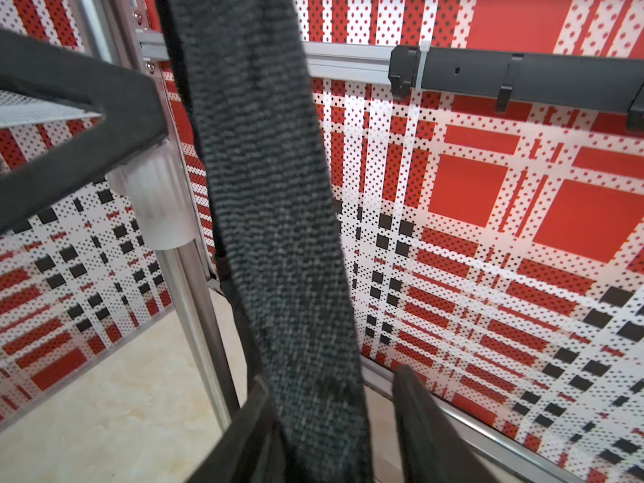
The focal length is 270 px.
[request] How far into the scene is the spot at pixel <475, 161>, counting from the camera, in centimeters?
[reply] 28.2
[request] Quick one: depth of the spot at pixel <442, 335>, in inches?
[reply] 16.7
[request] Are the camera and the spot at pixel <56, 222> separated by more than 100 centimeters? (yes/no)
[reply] no
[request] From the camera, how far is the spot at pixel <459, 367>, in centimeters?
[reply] 43.7
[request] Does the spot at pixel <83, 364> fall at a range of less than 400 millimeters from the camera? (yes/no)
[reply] no
